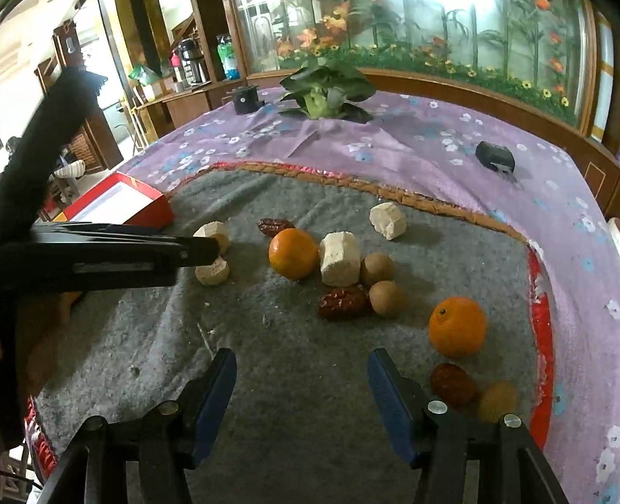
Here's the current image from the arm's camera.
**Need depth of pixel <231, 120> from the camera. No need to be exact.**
Pixel <231, 120> has a depth from the camera of 53 centimetres.

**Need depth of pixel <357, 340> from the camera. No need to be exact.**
Pixel <357, 340> has a depth from the camera of 15 centimetres.

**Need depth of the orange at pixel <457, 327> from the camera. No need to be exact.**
The orange at pixel <457, 327> has a depth from the camera of 12 centimetres.

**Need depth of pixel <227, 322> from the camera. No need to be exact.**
Pixel <227, 322> has a depth from the camera of 17 centimetres.

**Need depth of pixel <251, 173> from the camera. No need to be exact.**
Pixel <251, 173> has a depth from the camera of 29 centimetres.

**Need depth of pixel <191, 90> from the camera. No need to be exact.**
Pixel <191, 90> has a depth from the camera of 133 centimetres.

